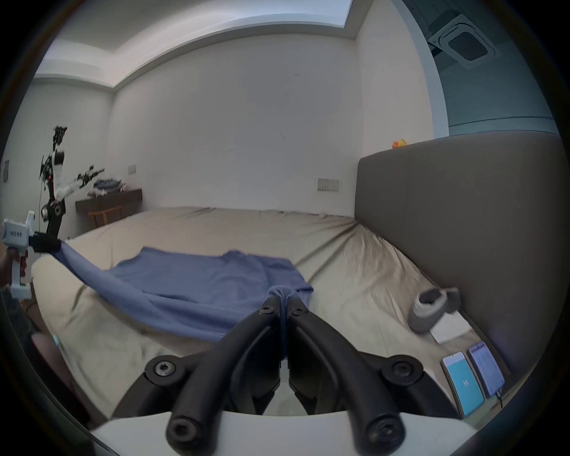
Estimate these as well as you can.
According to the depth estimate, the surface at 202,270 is 0.491 meters from the camera.
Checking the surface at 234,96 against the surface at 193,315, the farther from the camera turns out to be the surface at 234,96.
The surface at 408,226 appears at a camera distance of 0.584 meters.
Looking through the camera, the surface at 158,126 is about 1.223 meters away.
